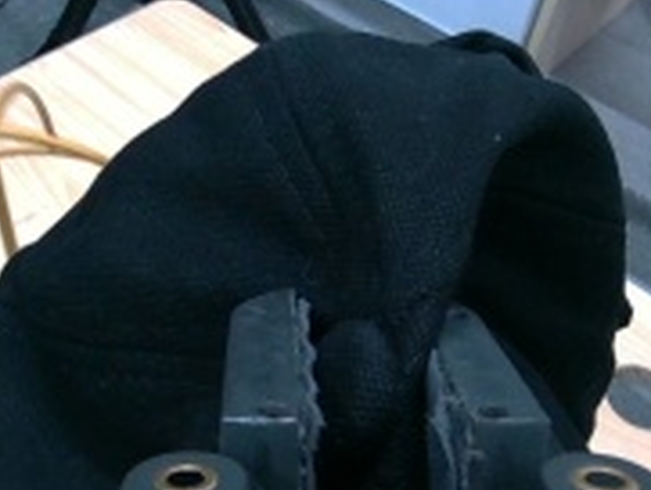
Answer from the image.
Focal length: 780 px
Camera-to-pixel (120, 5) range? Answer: around 179.7 centimeters
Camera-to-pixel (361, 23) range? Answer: around 184.1 centimeters
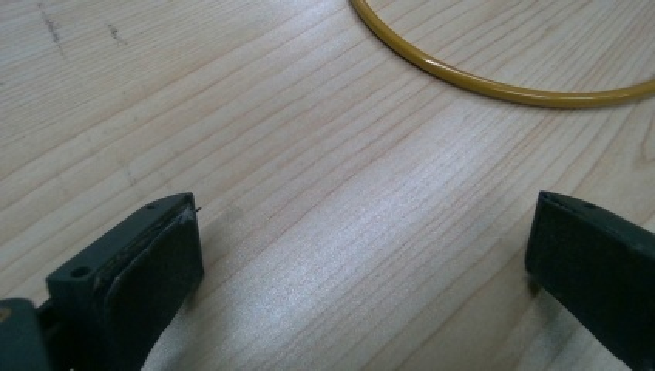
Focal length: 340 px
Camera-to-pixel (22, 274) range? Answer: around 10.1 centimeters
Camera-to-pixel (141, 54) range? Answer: around 13.7 centimeters
